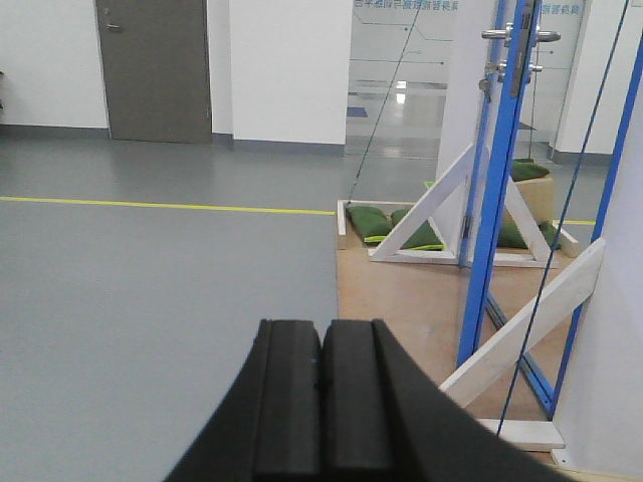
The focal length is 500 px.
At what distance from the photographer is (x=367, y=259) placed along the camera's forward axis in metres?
2.333

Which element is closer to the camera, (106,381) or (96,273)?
(106,381)

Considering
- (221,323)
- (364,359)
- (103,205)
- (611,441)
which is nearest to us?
(364,359)

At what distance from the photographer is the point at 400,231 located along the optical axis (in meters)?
2.259

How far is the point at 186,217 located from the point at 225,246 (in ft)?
1.555

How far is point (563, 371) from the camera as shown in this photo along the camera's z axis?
4.239 ft

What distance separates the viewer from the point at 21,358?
1588 millimetres

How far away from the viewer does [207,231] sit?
2632 mm

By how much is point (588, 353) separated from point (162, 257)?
1.790 meters

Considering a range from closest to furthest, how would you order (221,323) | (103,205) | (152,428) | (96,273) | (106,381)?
(152,428)
(106,381)
(221,323)
(96,273)
(103,205)

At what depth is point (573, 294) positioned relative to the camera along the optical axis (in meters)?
1.155

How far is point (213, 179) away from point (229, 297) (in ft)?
5.591

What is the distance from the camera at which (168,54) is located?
4.322 m

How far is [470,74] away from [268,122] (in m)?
2.363

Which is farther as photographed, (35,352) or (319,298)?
(319,298)

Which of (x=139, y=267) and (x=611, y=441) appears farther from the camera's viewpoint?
(x=139, y=267)

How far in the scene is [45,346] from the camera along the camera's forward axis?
1.655 m

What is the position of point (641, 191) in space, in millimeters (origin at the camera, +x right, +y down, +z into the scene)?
(648, -69, 1013)

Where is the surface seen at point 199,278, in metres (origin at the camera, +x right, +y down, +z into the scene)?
(-0.523, 0.231, 2.133)

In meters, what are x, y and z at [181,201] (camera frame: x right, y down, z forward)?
(-0.861, -0.146, 3.058)

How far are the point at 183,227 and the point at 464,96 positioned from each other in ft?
5.132

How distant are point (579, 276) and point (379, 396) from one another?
1.198 metres

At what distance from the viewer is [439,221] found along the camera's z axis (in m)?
2.637
